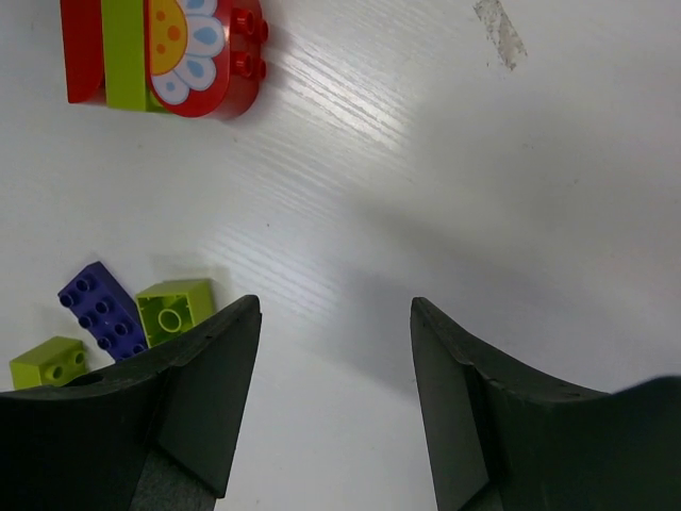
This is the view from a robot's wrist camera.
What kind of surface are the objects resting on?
They are on a smooth, pale surface with a few scuffs and marks.
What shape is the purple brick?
It is a rectangular block with round studs on top.
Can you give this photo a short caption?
Gripper above scattered toy building bricks
Report the depth value at point (551, 192). No need to be exact.
187 mm.
